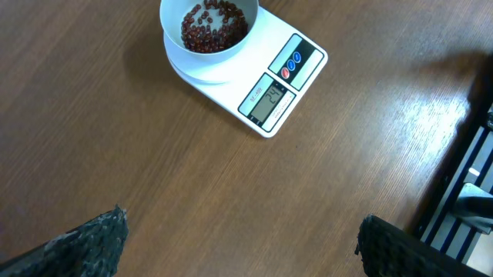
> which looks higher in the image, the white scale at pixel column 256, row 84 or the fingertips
the white scale at pixel column 256, row 84
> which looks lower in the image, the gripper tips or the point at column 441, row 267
the point at column 441, row 267
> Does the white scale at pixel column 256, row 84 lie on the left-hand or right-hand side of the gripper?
right
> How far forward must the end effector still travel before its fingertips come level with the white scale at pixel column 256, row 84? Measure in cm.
27.6
